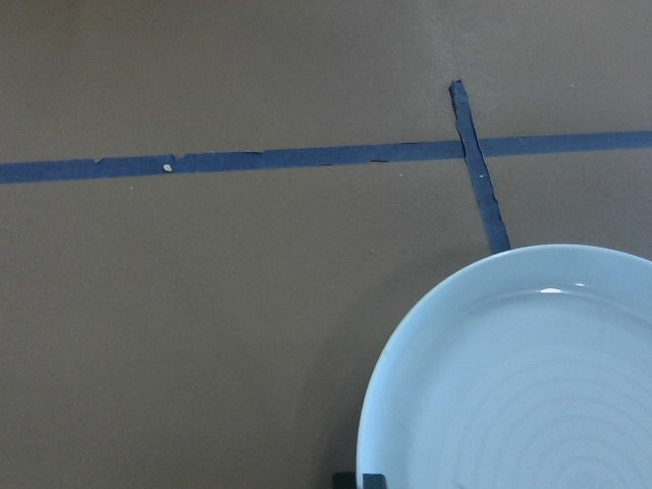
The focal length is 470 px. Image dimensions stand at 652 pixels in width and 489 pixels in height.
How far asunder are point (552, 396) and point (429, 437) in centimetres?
5.3

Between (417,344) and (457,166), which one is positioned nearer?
(417,344)

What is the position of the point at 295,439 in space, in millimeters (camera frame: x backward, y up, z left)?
(-171, -70, 11)

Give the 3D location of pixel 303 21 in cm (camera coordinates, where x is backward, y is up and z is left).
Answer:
(-24.5, 11.7, 1.2)

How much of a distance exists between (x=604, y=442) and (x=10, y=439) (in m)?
0.215

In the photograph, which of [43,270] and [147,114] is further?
[147,114]

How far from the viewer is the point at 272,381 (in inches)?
7.01

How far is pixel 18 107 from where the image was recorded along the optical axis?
21.0 cm

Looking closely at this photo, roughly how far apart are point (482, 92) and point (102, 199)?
188 mm

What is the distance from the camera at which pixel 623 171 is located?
23.3cm

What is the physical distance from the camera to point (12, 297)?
0.179 meters

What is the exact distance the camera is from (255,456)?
168 millimetres

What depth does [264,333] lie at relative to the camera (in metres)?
0.184

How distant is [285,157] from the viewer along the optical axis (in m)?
0.214

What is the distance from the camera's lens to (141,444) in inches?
6.53

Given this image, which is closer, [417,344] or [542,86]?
[417,344]

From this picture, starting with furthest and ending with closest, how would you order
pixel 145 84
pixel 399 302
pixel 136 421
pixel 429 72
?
pixel 429 72, pixel 145 84, pixel 399 302, pixel 136 421

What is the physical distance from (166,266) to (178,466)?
0.074 metres

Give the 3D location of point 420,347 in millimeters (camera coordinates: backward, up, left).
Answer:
(-176, -37, -35)

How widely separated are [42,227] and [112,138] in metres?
0.049

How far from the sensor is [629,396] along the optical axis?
0.186m

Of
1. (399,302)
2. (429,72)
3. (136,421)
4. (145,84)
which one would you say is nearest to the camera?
(136,421)

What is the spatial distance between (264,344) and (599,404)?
132mm
